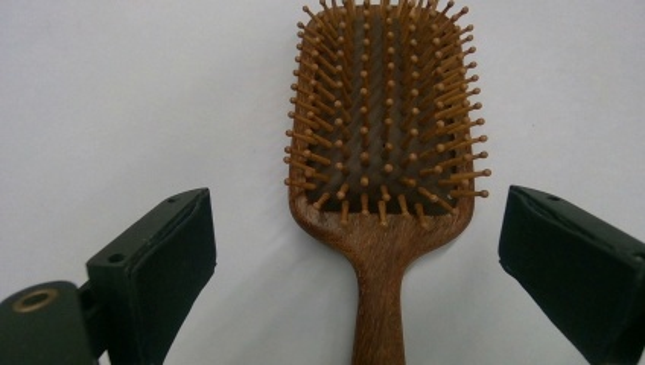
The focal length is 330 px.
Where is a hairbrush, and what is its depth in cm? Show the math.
Location: (384, 175)
Endpoints: (285, 182), (473, 182)
Size in pixels = 473 - 285 = 188 px
Physical size ~ 8.0 cm
Distance = focal length * physical size / size in pixels = 330 * 8.0 / 188 = 14.0 cm
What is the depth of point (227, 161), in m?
0.170
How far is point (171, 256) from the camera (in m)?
0.071
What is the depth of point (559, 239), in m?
0.073
